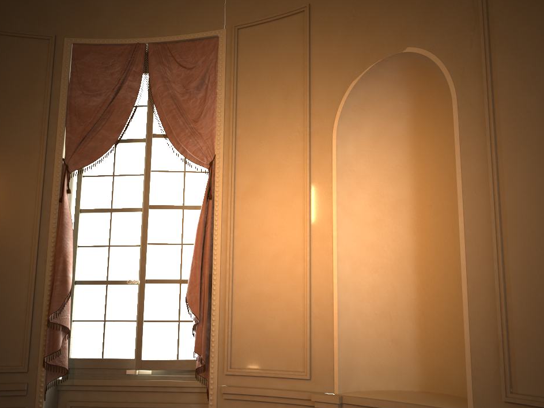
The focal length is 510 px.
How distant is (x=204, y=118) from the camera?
4.27 m

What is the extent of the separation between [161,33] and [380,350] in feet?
10.5

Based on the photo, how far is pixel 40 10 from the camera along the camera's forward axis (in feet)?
15.2

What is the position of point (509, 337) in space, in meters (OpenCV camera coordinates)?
(1.22, 0.69, 2.54)

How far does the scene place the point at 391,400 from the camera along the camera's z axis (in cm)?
304

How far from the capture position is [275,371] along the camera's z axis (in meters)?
3.58

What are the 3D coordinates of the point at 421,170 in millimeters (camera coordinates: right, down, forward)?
(1084, -241, 3670)

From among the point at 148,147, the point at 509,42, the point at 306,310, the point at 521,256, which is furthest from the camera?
the point at 148,147

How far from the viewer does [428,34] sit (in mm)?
3276

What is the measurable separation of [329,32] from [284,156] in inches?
38.6

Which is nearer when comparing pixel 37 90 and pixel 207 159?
pixel 207 159

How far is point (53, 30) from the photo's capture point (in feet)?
15.2

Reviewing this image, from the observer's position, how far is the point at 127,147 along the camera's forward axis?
182 inches

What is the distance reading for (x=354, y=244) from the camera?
3.62 meters

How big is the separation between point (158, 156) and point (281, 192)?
1.23 meters

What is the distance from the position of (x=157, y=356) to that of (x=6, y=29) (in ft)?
9.98

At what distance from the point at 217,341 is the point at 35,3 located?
10.9 ft

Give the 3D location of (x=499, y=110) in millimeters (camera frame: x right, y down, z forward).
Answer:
(1250, -515, 2777)

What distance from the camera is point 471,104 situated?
2.94 metres

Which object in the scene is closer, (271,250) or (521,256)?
(521,256)

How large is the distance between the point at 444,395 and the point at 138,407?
239cm

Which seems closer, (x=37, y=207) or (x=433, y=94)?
(x=433, y=94)

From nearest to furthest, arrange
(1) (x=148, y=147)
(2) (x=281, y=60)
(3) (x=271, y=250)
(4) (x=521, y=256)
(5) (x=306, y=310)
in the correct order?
(4) (x=521, y=256) < (5) (x=306, y=310) < (3) (x=271, y=250) < (2) (x=281, y=60) < (1) (x=148, y=147)
